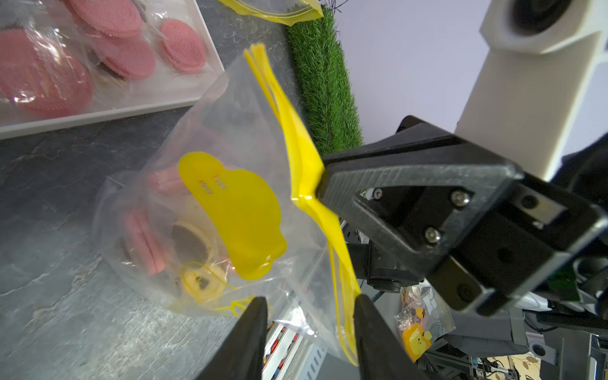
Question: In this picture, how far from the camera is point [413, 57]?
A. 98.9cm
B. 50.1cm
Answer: B

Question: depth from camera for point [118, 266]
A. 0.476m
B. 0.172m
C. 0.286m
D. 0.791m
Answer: B

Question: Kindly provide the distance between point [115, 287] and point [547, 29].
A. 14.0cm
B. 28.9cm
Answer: B

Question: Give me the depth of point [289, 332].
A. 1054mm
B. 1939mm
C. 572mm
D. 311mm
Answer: D

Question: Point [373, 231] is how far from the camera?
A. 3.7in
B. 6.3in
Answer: A

